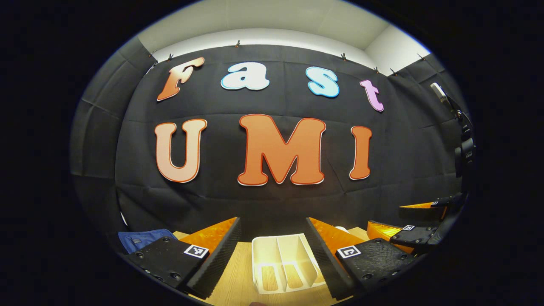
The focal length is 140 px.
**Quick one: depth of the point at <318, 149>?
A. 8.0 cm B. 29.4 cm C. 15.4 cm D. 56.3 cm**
D. 56.3 cm

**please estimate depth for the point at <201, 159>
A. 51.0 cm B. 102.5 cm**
A. 51.0 cm

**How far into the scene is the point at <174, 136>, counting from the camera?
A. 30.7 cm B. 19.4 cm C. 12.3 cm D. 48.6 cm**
D. 48.6 cm

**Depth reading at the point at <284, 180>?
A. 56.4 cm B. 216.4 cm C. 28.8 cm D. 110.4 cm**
A. 56.4 cm

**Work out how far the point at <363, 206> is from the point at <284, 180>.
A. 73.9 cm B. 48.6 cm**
B. 48.6 cm

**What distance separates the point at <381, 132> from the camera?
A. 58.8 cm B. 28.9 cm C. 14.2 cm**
A. 58.8 cm

